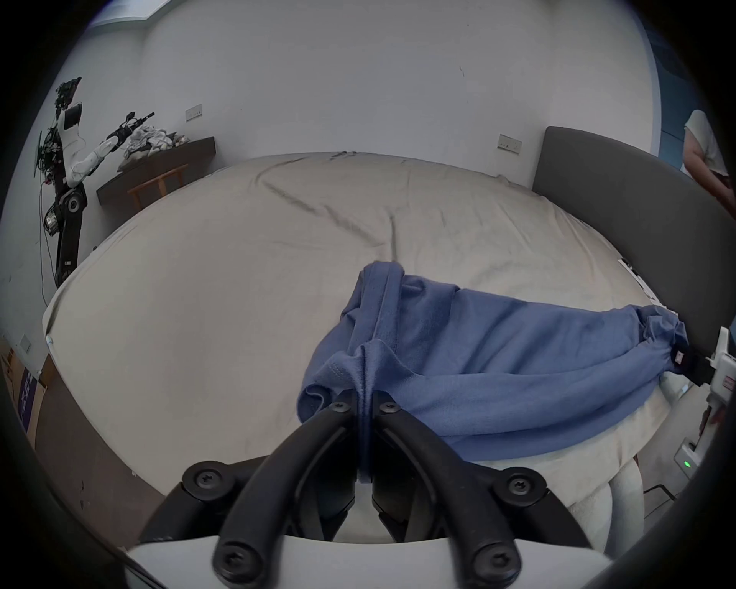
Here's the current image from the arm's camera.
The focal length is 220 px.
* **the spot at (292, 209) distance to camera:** 0.40 meters
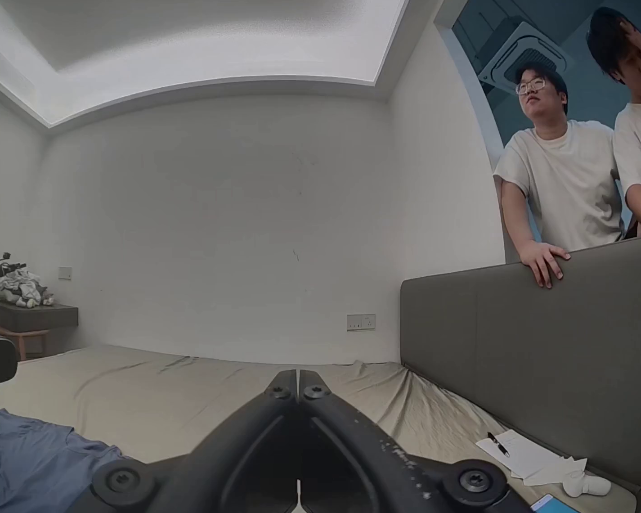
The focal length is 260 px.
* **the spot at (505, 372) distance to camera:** 0.58 meters
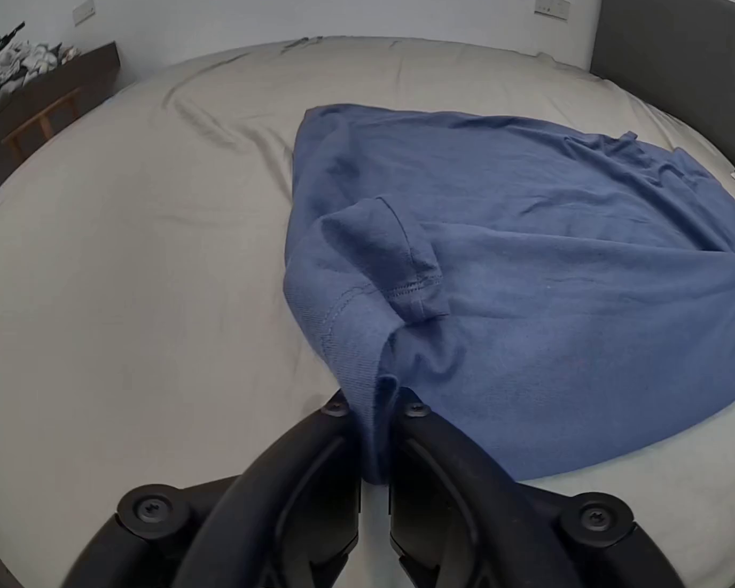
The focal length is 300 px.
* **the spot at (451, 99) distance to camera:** 0.38 meters
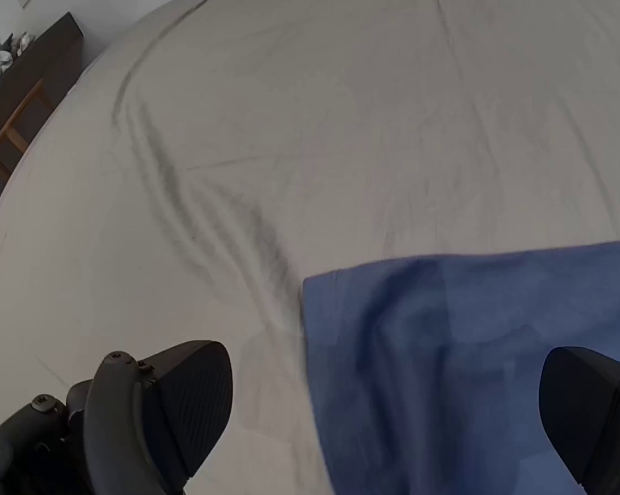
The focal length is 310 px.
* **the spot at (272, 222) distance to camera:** 0.20 meters
